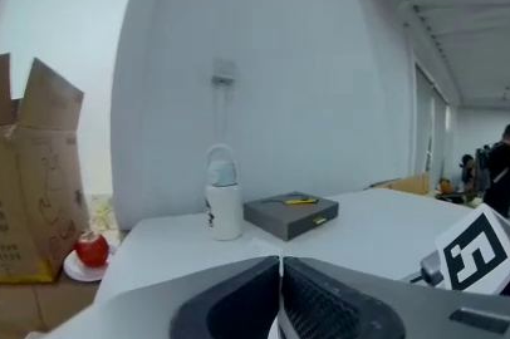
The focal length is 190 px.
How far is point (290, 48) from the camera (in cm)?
77.3
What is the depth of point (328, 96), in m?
0.94
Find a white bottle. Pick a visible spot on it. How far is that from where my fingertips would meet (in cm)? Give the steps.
Where the fingertips would meet: pixel (289, 255), depth ≈ 11.0 cm
White bottle: pixel (224, 195), depth ≈ 40.8 cm
Forward = object depth − fingertip depth = 40.8 − 11.0 = 29.8 cm
Right of the fingertips ≈ -12.2 cm
Down from the fingertips ≈ 0.5 cm
Straight-line distance = √(forward² + right² + down²) = √(29.8² + (-12.2)² + 0.5²) = 32.2 cm
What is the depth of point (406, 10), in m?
1.37
